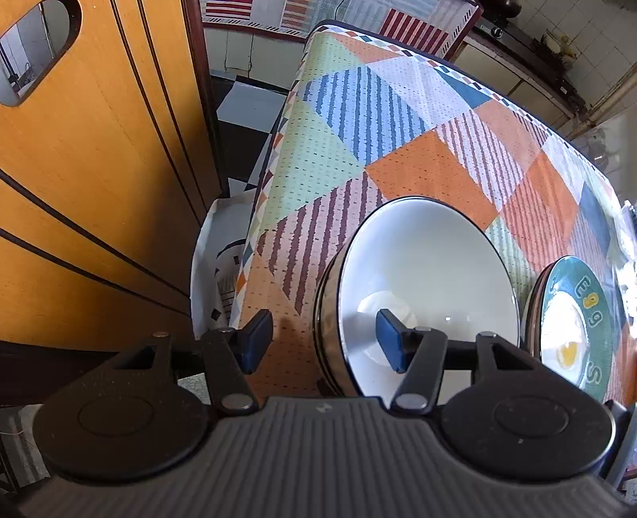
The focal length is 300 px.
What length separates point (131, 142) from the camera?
0.753 feet

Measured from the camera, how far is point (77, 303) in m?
0.156

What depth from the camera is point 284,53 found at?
3.593ft

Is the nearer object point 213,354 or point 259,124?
point 213,354

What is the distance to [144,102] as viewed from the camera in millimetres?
232

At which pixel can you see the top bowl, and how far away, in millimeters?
(430, 275), 167 millimeters

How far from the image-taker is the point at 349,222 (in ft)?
0.810

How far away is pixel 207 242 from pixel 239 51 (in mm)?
1063

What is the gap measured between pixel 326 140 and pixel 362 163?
41mm

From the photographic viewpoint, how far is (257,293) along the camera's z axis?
209 millimetres

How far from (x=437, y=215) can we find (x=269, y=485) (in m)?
0.149

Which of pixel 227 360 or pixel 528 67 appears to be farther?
pixel 528 67

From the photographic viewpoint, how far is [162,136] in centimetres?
28.5

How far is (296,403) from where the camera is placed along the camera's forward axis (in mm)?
60

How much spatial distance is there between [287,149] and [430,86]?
252 millimetres

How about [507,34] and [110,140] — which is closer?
[110,140]

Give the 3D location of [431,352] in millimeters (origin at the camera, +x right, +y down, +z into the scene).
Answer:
(33, 32, 83)

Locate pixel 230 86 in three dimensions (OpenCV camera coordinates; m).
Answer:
(-0.449, -0.779, 1.258)

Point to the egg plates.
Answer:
(577,323)

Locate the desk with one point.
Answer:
(418, 167)
